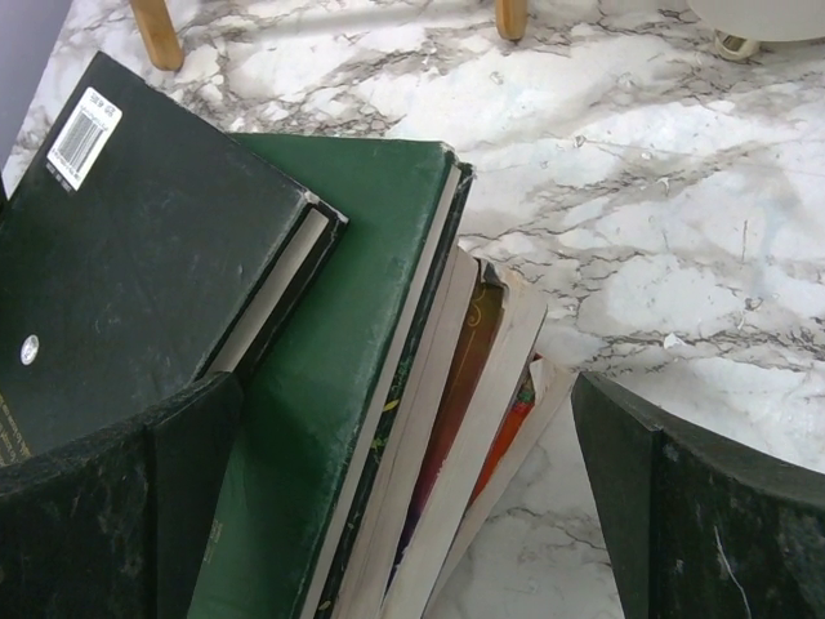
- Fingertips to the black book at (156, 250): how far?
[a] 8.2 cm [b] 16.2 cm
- [a]
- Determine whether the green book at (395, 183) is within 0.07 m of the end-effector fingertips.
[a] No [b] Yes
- [b]
